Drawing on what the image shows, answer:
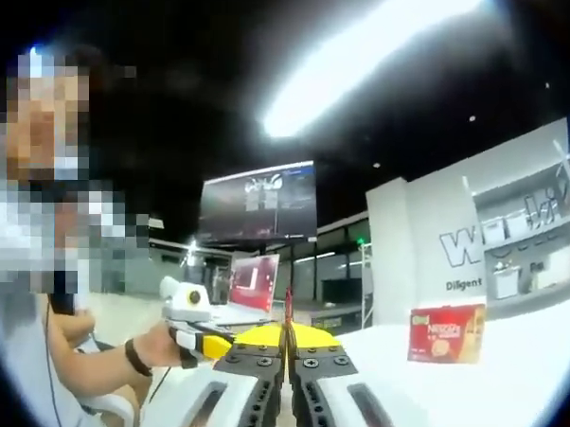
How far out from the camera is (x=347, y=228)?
157.62 inches

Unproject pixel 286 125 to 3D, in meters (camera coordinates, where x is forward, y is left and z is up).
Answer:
(1.841, -0.012, 0.869)

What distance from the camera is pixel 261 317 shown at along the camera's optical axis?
655 mm

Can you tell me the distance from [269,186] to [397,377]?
831 mm

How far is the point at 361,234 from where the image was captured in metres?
3.691

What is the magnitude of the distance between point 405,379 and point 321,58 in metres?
1.829

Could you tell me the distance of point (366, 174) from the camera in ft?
8.797

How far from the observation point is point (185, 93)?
1.581 metres

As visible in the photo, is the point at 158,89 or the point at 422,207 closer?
the point at 158,89

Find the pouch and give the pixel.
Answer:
(288,308)

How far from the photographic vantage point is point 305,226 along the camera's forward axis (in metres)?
0.752

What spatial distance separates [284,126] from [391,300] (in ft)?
8.215

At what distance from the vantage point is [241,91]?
64.88 inches

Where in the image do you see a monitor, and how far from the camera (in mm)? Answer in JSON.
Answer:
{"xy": [258, 205], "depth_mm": 857}

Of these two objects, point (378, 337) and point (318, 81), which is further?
point (318, 81)

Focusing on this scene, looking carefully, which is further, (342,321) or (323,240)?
(323,240)

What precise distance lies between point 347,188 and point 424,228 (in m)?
1.345

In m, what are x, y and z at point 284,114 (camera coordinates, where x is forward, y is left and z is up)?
(1.724, 0.006, 0.939)

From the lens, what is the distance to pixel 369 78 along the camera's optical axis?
1.397 meters
